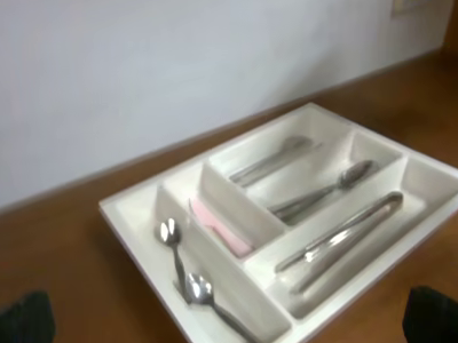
so is the white container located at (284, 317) left of the tool tip or what
Answer yes or no.
Answer: No.
To grab the metal spoon located at (167, 230), do I steer left or right?
Answer: Left.
Suppose you drive the end effector forward by 20 centimetres. Would you still come up short of the metal spoon located at (167, 230)? Answer yes or no.
Answer: Yes.
What's the distance from my viewpoint to the white container? Round it.
Answer: Approximately 37 centimetres.
